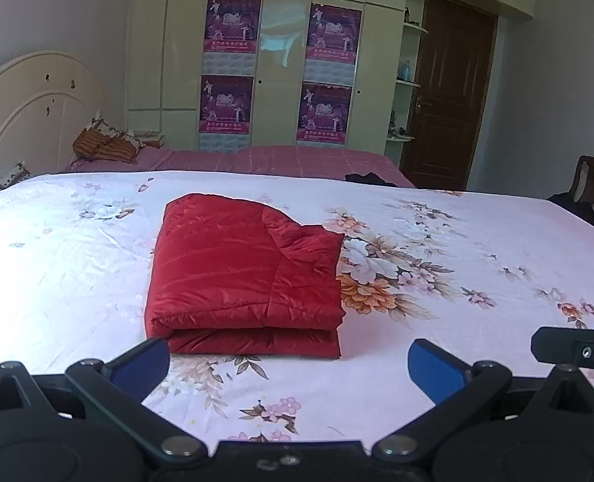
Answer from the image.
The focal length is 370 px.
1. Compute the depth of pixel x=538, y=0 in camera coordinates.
217 cm
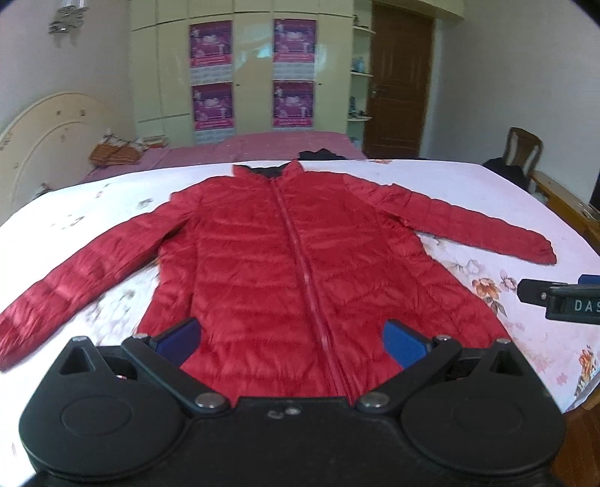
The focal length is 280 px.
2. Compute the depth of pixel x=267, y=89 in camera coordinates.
209 cm
